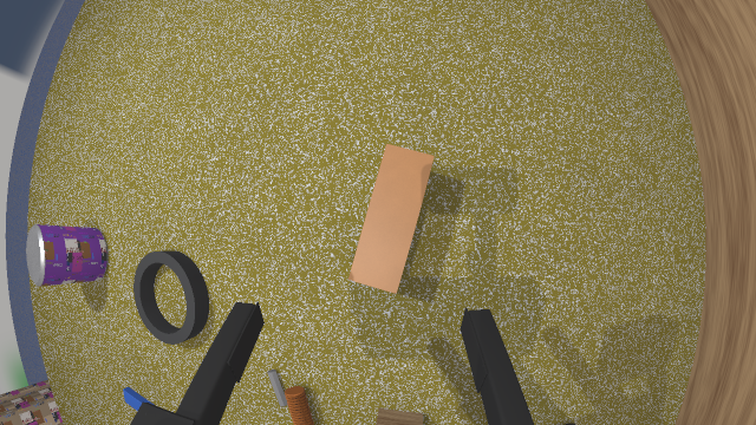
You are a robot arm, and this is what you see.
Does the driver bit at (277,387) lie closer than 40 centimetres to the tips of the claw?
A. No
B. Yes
B
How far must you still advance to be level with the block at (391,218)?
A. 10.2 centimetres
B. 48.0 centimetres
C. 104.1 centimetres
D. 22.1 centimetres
A
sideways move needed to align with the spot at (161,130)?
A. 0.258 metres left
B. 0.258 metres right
A
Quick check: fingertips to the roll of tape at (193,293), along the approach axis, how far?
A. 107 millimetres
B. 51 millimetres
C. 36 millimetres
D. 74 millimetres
A
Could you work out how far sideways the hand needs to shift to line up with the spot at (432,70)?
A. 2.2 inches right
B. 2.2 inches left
A
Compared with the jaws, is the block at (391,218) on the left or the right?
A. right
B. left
A
